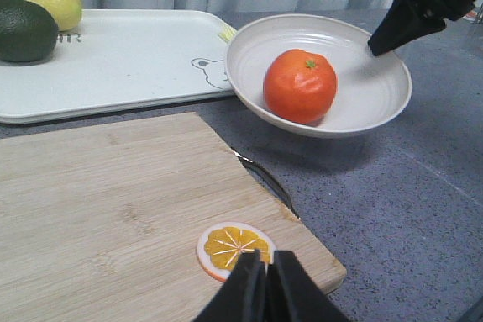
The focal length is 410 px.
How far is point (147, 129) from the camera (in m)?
0.395
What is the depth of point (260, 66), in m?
0.468
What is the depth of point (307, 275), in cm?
10.7
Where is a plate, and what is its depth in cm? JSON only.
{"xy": [375, 84], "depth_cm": 47.4}
